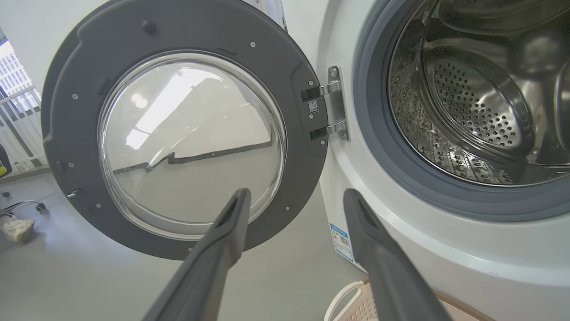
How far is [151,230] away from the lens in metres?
0.37

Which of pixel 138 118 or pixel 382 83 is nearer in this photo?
pixel 138 118

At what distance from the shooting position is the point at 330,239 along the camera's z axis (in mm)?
719

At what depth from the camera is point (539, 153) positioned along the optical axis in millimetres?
446

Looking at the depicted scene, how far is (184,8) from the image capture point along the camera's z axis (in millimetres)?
300

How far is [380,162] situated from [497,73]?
32.9 centimetres

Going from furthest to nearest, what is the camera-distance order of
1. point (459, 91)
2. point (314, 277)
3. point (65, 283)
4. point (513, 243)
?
point (65, 283) > point (314, 277) > point (459, 91) > point (513, 243)

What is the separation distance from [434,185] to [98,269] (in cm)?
107.9

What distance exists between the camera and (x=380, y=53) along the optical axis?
0.34 m

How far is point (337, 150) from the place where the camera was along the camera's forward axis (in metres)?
0.46

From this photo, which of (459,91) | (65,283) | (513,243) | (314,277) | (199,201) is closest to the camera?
(513,243)

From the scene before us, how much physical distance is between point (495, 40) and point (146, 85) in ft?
2.02

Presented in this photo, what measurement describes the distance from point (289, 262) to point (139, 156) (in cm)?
50.8

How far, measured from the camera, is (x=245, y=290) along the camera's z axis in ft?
2.06

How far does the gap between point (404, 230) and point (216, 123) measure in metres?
0.35

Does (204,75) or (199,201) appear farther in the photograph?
(199,201)

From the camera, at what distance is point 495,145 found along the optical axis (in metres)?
0.51

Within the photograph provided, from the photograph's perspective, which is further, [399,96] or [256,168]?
[399,96]

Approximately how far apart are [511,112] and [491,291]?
1.232 feet

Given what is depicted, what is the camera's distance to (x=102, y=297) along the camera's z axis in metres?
0.71

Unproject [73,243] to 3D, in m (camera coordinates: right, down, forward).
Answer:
(-0.935, 0.369, 1.017)

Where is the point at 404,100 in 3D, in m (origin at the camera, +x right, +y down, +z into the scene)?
(0.286, -0.143, 0.547)

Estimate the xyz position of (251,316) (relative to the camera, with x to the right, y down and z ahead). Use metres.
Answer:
(-0.080, 0.371, 0.553)
